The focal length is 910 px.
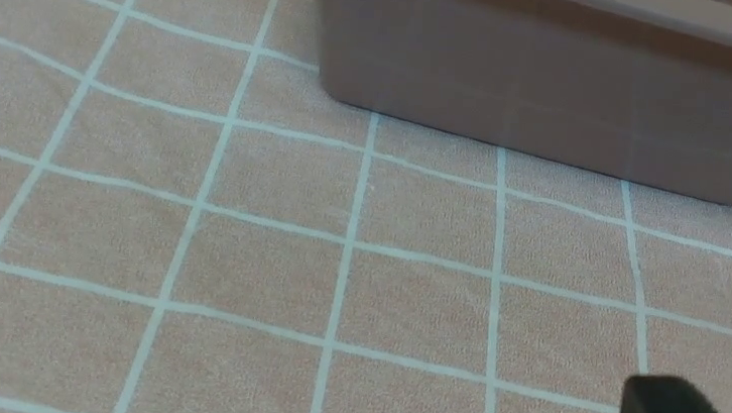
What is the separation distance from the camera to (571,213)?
0.330 metres

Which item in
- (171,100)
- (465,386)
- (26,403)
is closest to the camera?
(26,403)

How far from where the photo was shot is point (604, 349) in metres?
0.288

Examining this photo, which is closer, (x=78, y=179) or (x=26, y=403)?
(x=26, y=403)

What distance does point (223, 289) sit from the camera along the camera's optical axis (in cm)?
26.8

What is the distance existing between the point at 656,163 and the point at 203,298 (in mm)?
163

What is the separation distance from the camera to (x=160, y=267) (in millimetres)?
268

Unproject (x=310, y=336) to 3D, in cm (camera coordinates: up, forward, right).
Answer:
(-3.8, 26.4, -1.6)

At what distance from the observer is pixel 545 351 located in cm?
28.3

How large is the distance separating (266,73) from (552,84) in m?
0.110

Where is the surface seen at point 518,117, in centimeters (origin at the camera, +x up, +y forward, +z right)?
(3.0, 31.1, 5.2)

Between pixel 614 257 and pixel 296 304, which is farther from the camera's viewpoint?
pixel 614 257

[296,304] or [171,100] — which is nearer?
[296,304]

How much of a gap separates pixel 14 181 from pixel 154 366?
78 mm

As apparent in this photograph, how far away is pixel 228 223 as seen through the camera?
11.28 inches

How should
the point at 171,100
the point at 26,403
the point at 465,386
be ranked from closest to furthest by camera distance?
1. the point at 26,403
2. the point at 465,386
3. the point at 171,100

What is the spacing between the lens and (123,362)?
24.4 centimetres

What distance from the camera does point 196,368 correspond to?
248 millimetres

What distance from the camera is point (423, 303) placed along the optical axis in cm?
28.4

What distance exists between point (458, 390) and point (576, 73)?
0.340 ft

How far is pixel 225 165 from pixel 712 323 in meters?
0.174

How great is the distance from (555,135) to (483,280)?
2.32 inches

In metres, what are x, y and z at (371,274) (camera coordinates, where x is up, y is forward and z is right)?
(-0.021, 0.287, 0.002)
